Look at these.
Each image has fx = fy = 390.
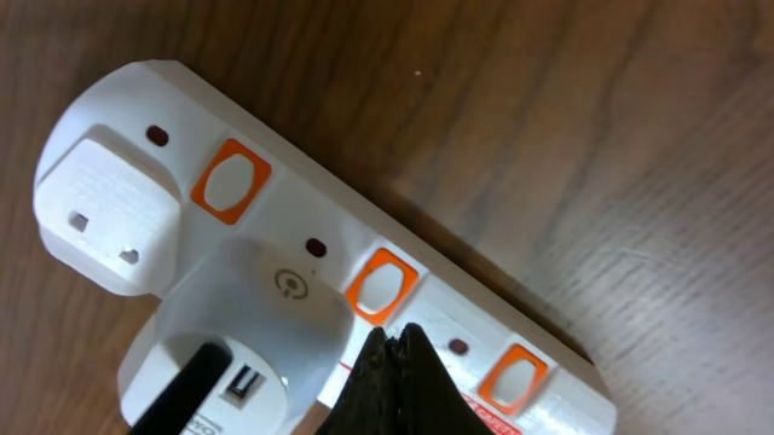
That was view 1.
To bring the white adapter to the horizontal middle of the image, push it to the right.
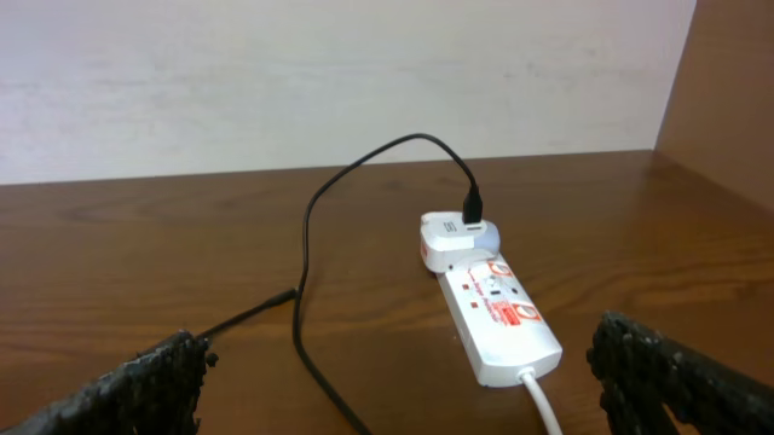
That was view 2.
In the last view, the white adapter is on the right.
